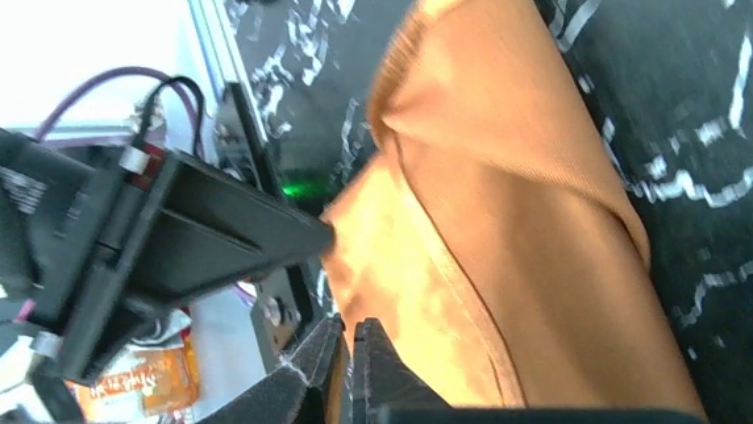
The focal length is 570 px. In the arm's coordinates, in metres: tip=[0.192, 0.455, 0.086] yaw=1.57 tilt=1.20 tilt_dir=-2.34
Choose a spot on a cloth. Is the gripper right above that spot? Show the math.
Cloth: pixel (487, 254)
Spot straight below the gripper: (504, 304)
Error right in the image ≈ -0.005 m
Error up in the image ≈ 0.015 m
Image right, in the arm's axes = (cos(yaw), sin(yaw)) = (cos(1.57), sin(1.57)) = (0.001, 1.000)
Image up, in the arm's axes = (-sin(yaw), cos(yaw)) = (-1.000, 0.001)
Move = error right * image right + error up * image up = -0.005 * (0.001, 1.000) + 0.015 * (-1.000, 0.001) = (-0.015, -0.005) m
Goal = tip + move = (0.192, 0.455) + (-0.015, -0.005) = (0.177, 0.450) m
Length of the move = sqrt((-0.015)^2 + (-0.005)^2) = 0.016 m
Lined up (within 0.02 m)? 0.016 < 0.02, so yes
